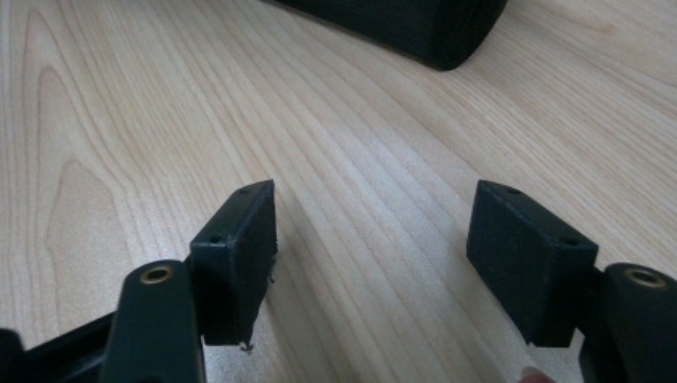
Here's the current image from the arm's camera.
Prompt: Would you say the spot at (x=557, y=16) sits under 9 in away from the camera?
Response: Yes

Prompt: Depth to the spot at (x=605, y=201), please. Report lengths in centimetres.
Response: Around 11 cm

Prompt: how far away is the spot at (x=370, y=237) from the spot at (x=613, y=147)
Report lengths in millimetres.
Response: Around 94 mm

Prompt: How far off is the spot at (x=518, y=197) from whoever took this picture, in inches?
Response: Around 3 in

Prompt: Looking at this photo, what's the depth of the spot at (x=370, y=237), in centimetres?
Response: Around 11 cm

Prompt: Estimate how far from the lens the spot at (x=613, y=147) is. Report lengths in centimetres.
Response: Around 12 cm

